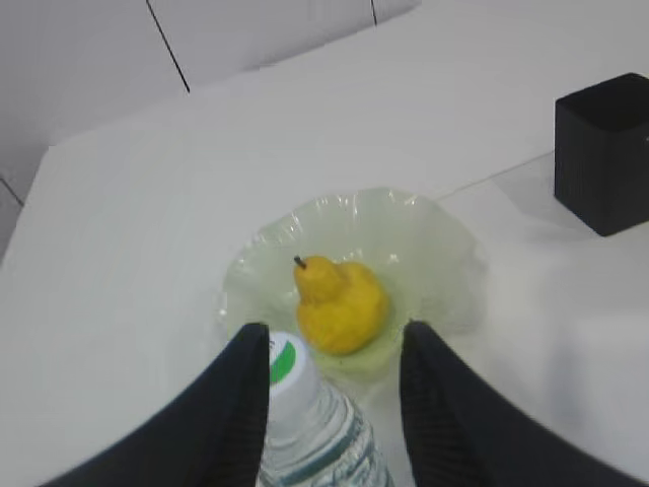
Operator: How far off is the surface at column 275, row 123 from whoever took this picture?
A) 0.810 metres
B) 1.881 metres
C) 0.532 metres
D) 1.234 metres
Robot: A
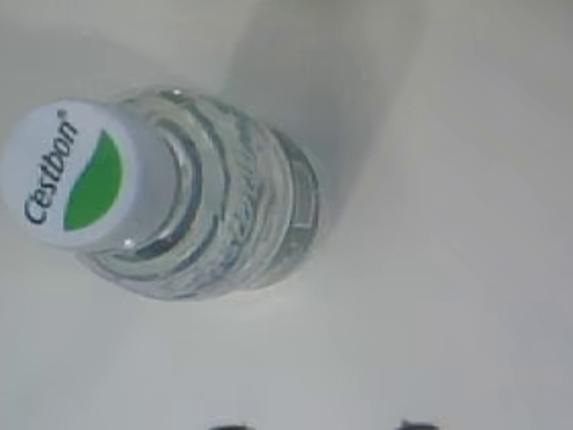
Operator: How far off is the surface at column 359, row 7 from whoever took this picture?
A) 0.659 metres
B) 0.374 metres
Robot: B
